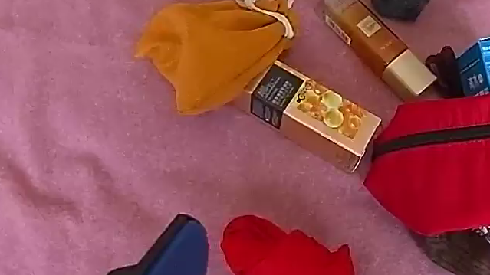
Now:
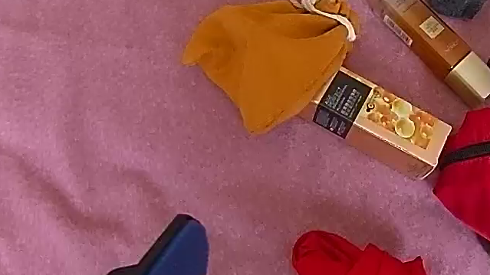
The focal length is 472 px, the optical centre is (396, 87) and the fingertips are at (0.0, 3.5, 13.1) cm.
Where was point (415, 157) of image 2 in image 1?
[342, 147]
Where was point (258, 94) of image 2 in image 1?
[190, 80]
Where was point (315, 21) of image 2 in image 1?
[253, 17]
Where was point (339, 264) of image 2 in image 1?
[262, 245]
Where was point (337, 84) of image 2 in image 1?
[270, 76]
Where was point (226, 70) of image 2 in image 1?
[172, 63]
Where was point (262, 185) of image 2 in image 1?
[202, 172]
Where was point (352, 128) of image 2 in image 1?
[283, 118]
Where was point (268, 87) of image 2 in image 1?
[199, 73]
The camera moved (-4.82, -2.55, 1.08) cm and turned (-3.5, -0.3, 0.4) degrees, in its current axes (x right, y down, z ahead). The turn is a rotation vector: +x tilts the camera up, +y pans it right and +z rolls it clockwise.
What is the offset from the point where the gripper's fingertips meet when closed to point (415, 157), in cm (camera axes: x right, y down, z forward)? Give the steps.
Match in image 1: (342, 147)
Lens distortion: small
Without the rotation = (342, 147) rotated by (3.5, 0.3, -0.4) degrees = (345, 118)
Disparity in x = 345 − 415 = -70 px
Pixels from centre = 345 − 396 = -51 px
Depth = (focal length × move right − pixels from centre × move ahead) ÷ disparity = (472 × (-4.82) − (-51) × 1.08) ÷ (-70) = (-2275.04 − (-55.08)) ÷ (-70) = -2219.96 ÷ (-70) = 31.7 cm
Right of the camera = (x − centre x) × depth ÷ focal length = (415 − 396) × 31.7 ÷ 472 = 1.3 cm
Down from the camera = (y − centre y) × depth ÷ focal length = (157 − 87) × 31.7 ÷ 472 = 4.7 cm
From the fingertips = (right, down, depth) − fingertips = (1.3, 4.7, 31.7) − (0.0, 3.5, 13.1) = (1.3, 1.2, 18.6) cm
Would closing now pinch that exact spot? no
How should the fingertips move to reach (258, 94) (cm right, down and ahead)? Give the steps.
Match in image 1: (190, 80)
Lens distortion: too large to triangulate
Depth by eye ≈ 26.9 cm
Right of the camera ≈ -8.1 cm
Down from the camera ≈ 0.4 cm
From the fingertips = (right, down, depth) − fingertips = (-8.1, 0.4, 26.9) − (0.0, 3.5, 13.1) = (-8.1, -3.1, 13.8) cm
Would closing now pinch that exact spot? no
